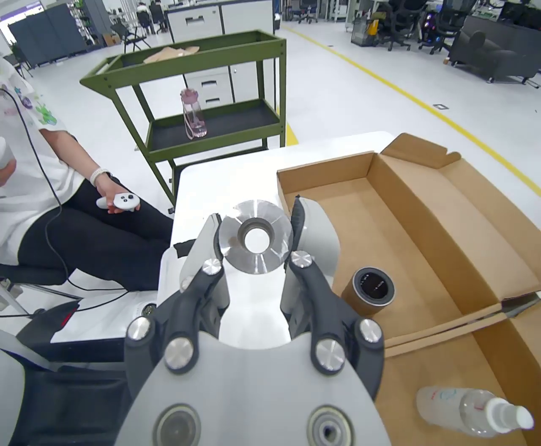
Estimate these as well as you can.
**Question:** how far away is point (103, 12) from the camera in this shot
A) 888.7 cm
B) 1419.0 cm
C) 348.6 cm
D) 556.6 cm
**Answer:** C

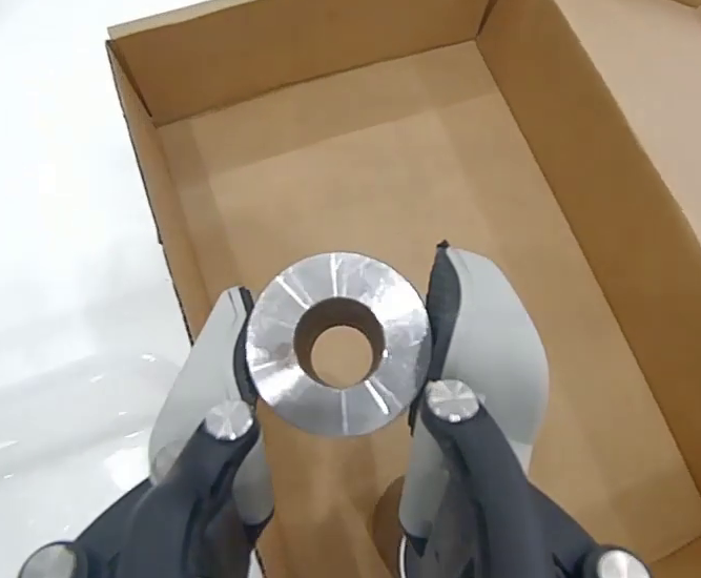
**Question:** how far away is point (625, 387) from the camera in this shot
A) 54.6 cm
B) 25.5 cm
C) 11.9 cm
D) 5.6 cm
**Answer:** B

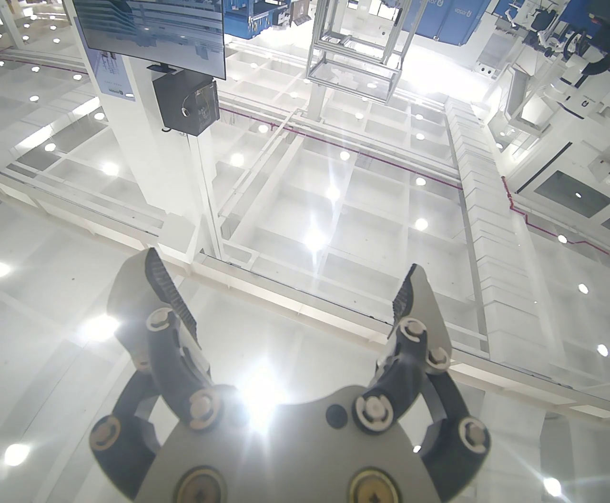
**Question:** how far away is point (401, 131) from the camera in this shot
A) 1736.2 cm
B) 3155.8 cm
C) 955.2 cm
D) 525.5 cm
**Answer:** D

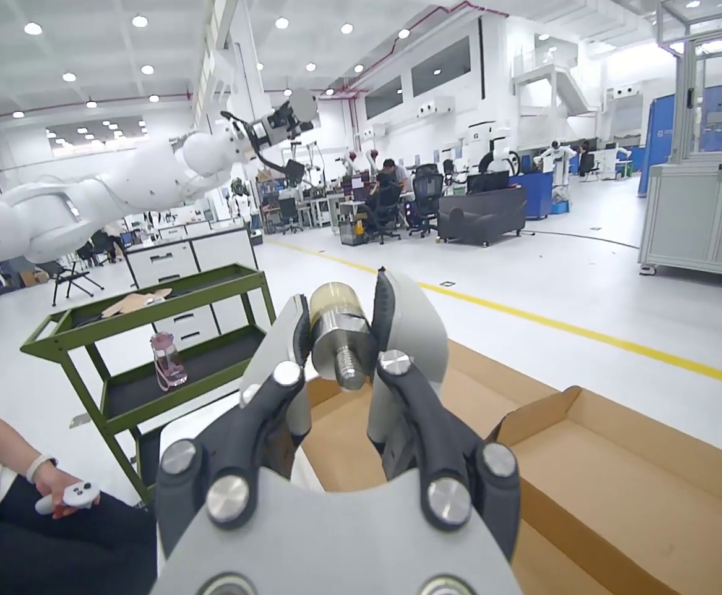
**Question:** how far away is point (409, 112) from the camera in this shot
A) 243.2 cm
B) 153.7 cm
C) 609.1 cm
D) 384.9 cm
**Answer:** C

